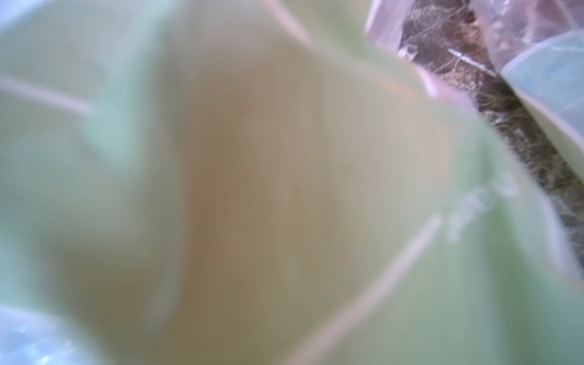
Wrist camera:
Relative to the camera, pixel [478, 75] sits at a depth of 12.3 centimeters.
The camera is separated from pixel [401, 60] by 13.2 centimeters.
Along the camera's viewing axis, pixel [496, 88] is 12.0 centimeters out.
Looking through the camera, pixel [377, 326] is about 10.7 centimeters away.
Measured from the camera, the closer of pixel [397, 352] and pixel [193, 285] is pixel [397, 352].
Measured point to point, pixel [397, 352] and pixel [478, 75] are 14.8 centimeters apart.
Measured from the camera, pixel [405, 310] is 10.7 centimeters away.
